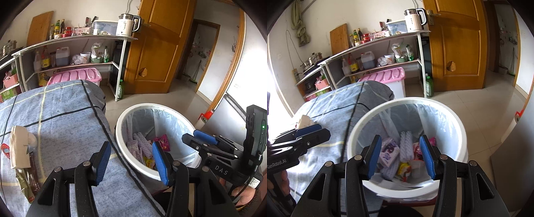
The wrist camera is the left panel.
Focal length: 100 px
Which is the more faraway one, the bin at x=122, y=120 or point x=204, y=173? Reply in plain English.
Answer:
It would be the bin at x=122, y=120.
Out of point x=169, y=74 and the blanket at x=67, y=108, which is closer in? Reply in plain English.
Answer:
It looks like the blanket at x=67, y=108 is nearer.
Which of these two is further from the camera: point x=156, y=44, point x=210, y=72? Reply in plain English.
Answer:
Point x=210, y=72 is the farther one.
